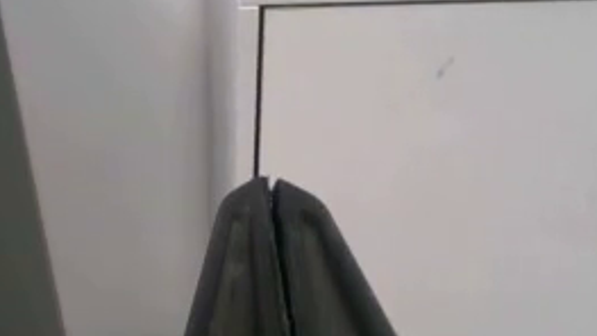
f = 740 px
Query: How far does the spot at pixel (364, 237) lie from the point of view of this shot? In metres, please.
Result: 0.386
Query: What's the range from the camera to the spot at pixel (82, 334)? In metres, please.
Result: 0.758
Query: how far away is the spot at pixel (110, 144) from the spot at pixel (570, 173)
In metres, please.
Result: 0.382
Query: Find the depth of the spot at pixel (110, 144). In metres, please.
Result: 0.628
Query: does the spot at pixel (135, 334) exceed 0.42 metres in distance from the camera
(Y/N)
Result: Y
